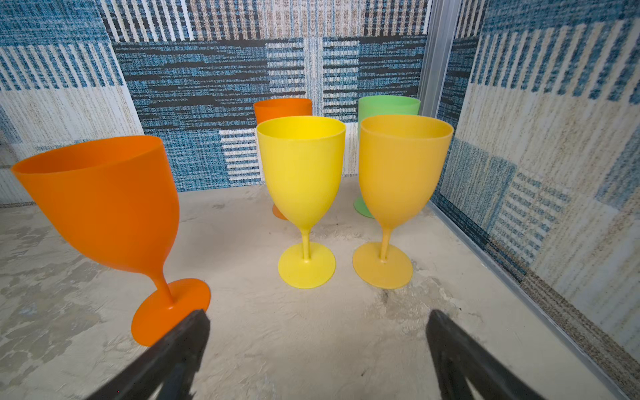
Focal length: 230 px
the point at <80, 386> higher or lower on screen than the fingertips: Lower
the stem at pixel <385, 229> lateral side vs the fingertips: Right
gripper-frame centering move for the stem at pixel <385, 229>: 8 cm right, 6 cm down
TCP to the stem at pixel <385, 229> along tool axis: 15 cm
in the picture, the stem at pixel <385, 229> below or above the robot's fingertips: Above
